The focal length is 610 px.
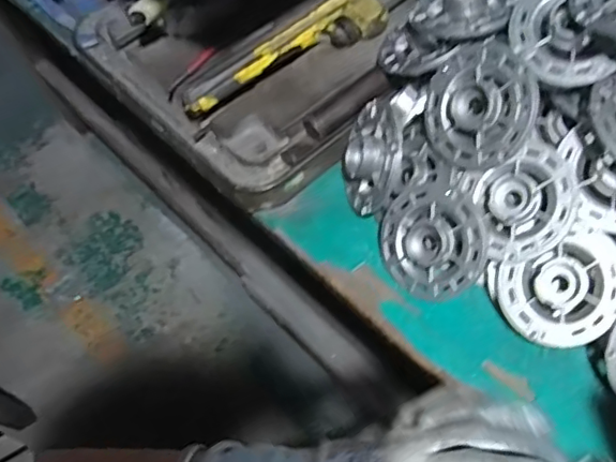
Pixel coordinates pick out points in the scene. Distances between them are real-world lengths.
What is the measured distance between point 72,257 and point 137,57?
880 millimetres

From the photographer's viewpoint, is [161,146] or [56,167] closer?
[161,146]

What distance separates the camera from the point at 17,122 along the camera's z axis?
5.463 feet

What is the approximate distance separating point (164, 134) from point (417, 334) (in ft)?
1.12

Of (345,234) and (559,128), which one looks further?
(345,234)

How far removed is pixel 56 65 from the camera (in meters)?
1.39

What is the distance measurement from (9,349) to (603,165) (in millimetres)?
1273

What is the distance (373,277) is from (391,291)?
0.92 inches

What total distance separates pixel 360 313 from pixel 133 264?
972 mm

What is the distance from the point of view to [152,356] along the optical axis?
133.5 centimetres

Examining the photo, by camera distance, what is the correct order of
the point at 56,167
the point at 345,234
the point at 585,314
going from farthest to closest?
the point at 56,167 → the point at 345,234 → the point at 585,314

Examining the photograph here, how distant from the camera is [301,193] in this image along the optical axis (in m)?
0.67

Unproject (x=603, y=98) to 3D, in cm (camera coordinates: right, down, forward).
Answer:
(25.5, -11.6, 49.8)

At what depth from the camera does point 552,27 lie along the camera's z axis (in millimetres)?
518

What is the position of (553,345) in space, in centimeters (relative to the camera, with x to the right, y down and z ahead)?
(21.9, 10.2, 51.0)

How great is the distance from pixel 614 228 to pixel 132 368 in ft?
3.53

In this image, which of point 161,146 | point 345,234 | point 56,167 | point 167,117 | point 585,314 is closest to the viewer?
point 585,314

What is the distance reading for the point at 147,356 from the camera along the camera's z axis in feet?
4.38

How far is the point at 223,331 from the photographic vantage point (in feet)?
4.39

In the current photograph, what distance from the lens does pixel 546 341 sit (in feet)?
1.68

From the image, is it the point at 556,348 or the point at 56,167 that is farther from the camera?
the point at 56,167

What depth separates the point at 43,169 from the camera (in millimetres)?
1625

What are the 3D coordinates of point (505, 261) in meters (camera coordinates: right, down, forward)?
(0.179, 0.027, 0.529)
